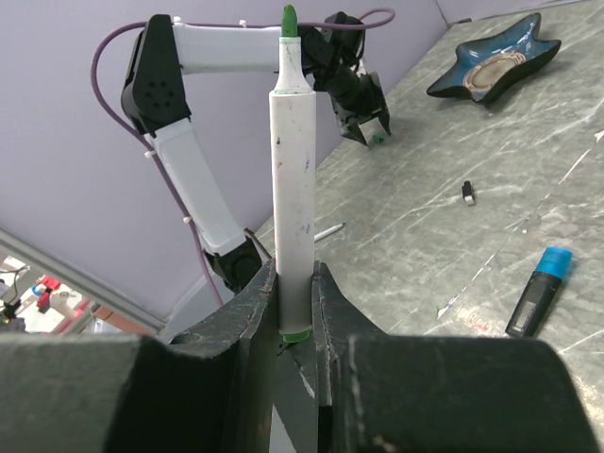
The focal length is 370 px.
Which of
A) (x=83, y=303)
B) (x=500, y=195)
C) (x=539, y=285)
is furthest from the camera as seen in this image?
(x=83, y=303)

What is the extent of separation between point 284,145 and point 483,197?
0.473 meters

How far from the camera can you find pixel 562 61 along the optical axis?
57.9cm

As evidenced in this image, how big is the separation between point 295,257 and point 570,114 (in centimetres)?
55.1

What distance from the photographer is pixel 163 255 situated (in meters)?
0.817

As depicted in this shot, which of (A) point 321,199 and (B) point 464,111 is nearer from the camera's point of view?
(B) point 464,111

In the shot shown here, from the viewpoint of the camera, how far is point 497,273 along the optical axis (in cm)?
42.8

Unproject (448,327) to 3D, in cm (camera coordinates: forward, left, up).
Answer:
(42.4, -16.0, -11.7)

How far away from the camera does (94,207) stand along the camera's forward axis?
0.726 m

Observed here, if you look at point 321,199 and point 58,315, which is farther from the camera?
point 58,315

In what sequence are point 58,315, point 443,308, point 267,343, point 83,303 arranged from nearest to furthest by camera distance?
point 267,343 → point 443,308 → point 83,303 → point 58,315

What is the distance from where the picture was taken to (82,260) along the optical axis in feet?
2.449

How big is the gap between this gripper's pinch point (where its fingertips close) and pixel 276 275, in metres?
0.024

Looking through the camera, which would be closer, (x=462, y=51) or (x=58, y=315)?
(x=462, y=51)

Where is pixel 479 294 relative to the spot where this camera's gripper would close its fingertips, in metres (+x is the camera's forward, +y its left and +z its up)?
(0.276, -0.202, -0.062)

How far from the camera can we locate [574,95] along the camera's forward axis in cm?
52.1

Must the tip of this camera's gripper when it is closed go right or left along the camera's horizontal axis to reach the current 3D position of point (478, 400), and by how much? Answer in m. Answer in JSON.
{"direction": "right", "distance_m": 0.019}

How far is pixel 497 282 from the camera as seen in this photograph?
42.1 cm

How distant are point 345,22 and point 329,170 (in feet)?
0.997

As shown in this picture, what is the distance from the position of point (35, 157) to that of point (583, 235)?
0.840 meters

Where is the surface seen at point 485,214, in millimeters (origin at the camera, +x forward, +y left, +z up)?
(490, -234, 14)

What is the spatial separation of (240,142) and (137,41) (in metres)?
0.351

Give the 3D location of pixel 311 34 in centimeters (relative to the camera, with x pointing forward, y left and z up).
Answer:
(55.9, -0.4, 28.9)

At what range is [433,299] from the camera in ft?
1.507

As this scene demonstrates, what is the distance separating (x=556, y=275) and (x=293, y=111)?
0.377m

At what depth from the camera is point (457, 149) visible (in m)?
0.605

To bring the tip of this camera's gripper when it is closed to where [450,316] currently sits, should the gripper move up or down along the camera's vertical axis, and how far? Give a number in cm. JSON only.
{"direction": "down", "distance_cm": 8.8}
